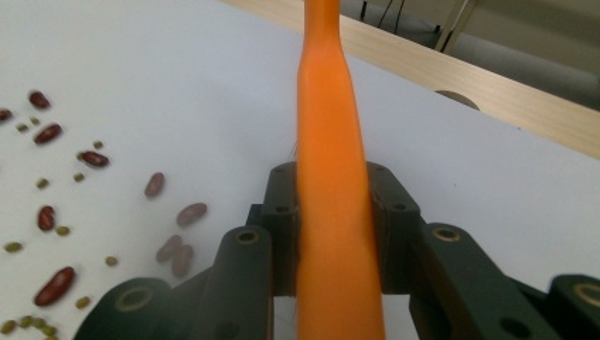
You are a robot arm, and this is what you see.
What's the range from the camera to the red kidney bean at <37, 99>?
About 20.3cm
